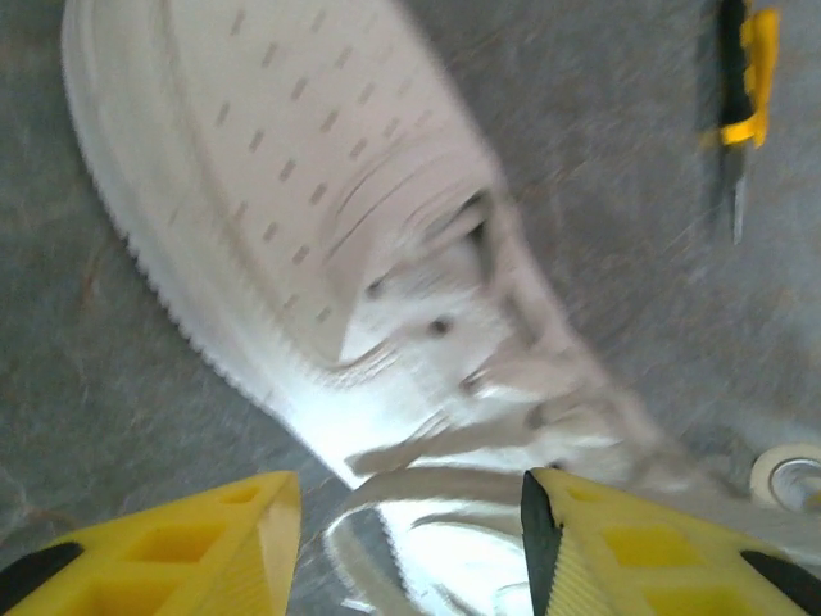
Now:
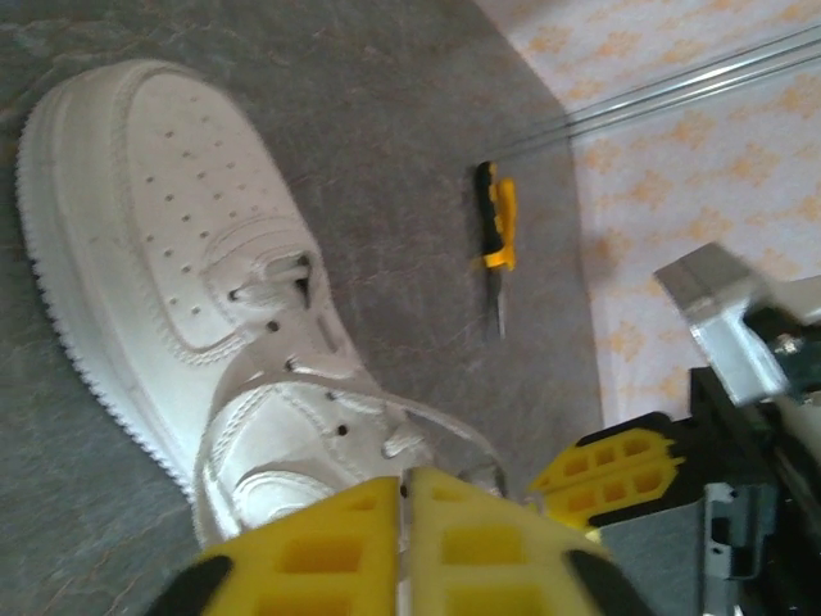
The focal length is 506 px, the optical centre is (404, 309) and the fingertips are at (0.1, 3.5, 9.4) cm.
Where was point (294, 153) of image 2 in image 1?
[477, 2]
